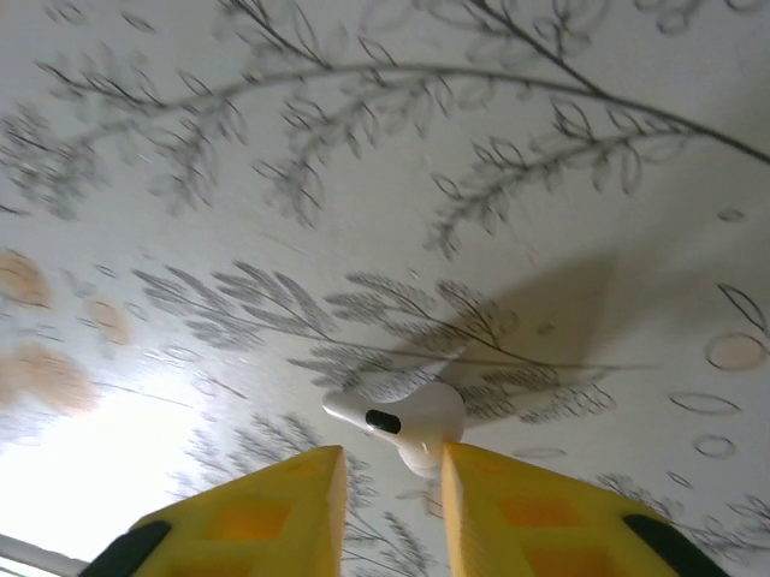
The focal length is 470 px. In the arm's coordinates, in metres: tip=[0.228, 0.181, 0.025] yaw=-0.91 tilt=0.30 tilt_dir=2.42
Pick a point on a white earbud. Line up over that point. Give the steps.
White earbud: at (424, 421)
Where the gripper would land: (399, 451)
Gap right in the image ~ 0.004 m
Gap up in the image ~ 0.006 m
Image right, in the arm's axes = (cos(yaw), sin(yaw)) = (cos(-0.91), sin(-0.91)) = (0.614, -0.790)
Image up, in the arm's axes = (-sin(yaw), cos(yaw)) = (0.790, 0.614)
Move = gap right * image right + gap up * image up = 0.004 * (0.614, -0.790) + 0.006 * (0.790, 0.614) = (0.007, 0.001) m
Goal = tip + move = (0.228, 0.181) + (0.007, 0.001) = (0.235, 0.182) m
Distance to move = sqrt(0.007**2 + 0.001**2) = 0.007 m
Lined up already (within 0.02 m)? 0.007 < 0.02, so yes
